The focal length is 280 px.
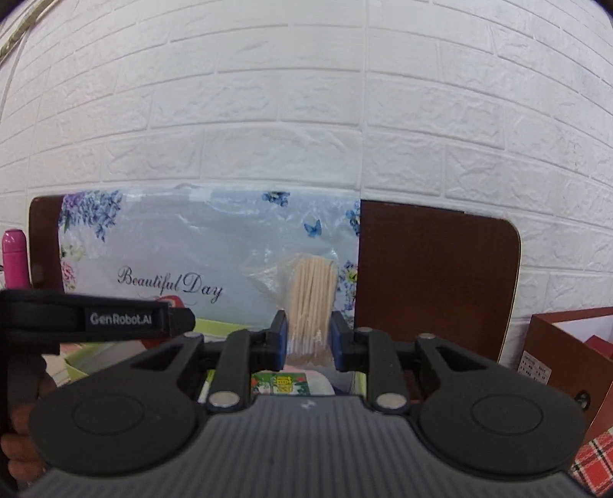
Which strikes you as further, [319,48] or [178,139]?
[178,139]

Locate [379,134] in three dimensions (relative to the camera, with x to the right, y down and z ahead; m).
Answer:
(0.085, -0.133, 0.310)

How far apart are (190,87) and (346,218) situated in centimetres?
28.0

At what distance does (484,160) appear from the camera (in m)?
0.298

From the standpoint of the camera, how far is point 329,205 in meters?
0.303

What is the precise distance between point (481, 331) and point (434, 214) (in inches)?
6.29

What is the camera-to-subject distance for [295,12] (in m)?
0.297

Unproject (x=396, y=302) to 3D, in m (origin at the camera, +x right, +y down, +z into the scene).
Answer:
(0.100, 0.062, 0.305)

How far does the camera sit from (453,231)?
0.292 meters

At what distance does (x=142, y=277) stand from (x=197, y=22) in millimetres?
390

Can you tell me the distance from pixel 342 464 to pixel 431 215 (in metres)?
0.296

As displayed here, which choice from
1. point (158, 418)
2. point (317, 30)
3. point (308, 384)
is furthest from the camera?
point (317, 30)

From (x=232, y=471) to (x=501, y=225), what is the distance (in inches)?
14.03

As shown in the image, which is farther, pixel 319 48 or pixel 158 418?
pixel 319 48

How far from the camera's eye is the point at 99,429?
3.7 cm

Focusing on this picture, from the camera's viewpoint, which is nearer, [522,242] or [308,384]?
[308,384]

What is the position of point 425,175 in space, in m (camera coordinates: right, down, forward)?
(0.140, -0.085, 0.310)

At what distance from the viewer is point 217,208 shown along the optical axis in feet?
1.034

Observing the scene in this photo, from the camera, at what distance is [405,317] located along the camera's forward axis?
30.6 cm

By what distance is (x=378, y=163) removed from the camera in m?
0.315

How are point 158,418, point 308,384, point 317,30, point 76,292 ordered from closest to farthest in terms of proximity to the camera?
1. point 158,418
2. point 308,384
3. point 317,30
4. point 76,292

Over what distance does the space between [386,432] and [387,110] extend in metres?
0.338

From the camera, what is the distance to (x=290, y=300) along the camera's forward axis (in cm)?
14.7
